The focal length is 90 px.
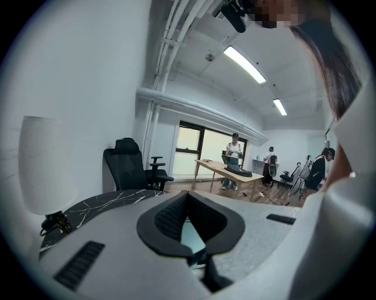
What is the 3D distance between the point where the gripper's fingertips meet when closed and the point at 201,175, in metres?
3.170

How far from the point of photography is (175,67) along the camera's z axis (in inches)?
78.00

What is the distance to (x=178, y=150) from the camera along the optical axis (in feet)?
8.840

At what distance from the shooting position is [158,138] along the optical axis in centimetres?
226.3

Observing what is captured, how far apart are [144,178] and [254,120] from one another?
196.31 inches

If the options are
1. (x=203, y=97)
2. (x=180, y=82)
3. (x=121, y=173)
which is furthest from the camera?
(x=203, y=97)

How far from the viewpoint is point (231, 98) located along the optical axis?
2.915 m

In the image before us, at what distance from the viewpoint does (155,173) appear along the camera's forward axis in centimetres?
138.6

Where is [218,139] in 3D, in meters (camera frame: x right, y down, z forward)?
(1.228, -0.359, 3.319)

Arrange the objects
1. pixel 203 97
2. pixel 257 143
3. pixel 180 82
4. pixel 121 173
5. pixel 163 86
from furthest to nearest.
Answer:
pixel 257 143 → pixel 203 97 → pixel 180 82 → pixel 163 86 → pixel 121 173

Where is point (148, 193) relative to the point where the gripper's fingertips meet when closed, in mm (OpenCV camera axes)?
(-274, 259, 436)

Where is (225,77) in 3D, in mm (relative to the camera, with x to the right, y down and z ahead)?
(1235, -2296, 2239)

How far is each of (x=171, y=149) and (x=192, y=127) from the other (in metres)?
0.998

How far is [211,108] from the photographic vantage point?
216.3cm

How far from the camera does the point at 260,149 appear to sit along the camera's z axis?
13.162ft

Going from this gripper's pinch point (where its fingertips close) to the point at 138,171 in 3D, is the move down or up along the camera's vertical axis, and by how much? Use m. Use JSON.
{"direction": "down", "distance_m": 0.260}

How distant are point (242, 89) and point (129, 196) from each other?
401.4 centimetres

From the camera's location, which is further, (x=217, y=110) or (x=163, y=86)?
(x=217, y=110)

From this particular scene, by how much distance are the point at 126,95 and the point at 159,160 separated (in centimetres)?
172.3

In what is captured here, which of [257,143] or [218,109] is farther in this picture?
[257,143]

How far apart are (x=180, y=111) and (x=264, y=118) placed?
15.799ft

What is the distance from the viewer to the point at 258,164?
12.843 ft

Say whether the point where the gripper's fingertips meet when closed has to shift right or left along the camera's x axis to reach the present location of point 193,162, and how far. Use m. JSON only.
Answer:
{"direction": "right", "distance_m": 0.204}

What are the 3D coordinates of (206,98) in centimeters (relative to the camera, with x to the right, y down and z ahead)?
(61.5, -159.0, 249.5)

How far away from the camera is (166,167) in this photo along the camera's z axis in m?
2.445

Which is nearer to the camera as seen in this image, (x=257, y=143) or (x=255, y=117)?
(x=255, y=117)

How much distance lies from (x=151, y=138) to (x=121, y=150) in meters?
1.072
